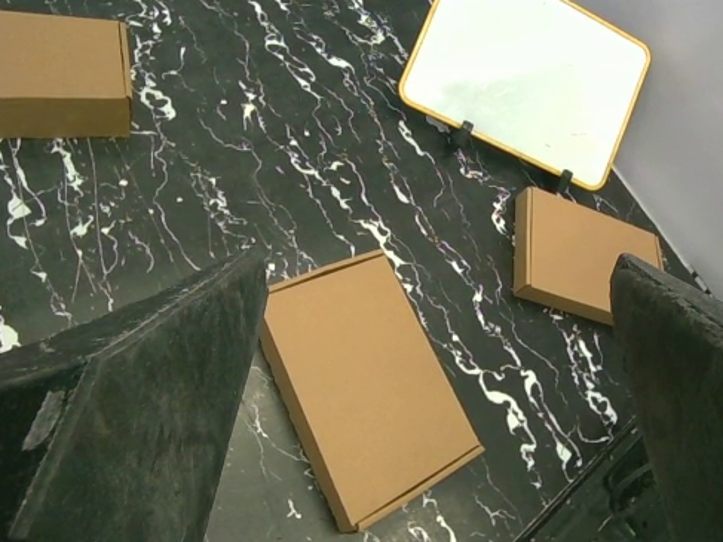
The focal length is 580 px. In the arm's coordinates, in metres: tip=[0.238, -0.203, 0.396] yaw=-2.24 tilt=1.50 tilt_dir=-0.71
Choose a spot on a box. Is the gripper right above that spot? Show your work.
Box: at (379, 418)
Where the gripper would land: (202, 483)
Gap right in the image ≈ 0.123 m
Gap up in the image ≈ 0.054 m
Image right, in the arm's axes = (cos(yaw), sin(yaw)) = (cos(-2.24), sin(-2.24)) = (-0.620, -0.784)
Image up, in the arm's axes = (-sin(yaw), cos(yaw)) = (0.784, -0.620)
Move = gap right × image right + gap up × image up = 0.123 × (-0.620, -0.784) + 0.054 × (0.784, -0.620) = (-0.034, -0.130) m
Goal = tip + move = (0.238, -0.203) + (-0.034, -0.130) = (0.204, -0.333) m
Distance to move = √((-0.034)² + (-0.130)²) = 0.134 m
Lined up (within 0.02 m)? 0.134 ≥ 0.02, so no
